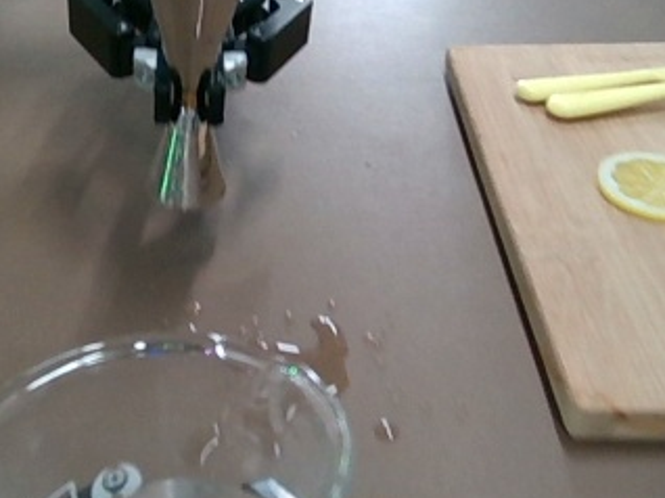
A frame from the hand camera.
sensor-to-jigger seen at [191, 44] distance: 34 cm
spatial distance the point at [287, 360] to the point at [126, 9]: 18 cm
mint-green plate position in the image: Not in this picture
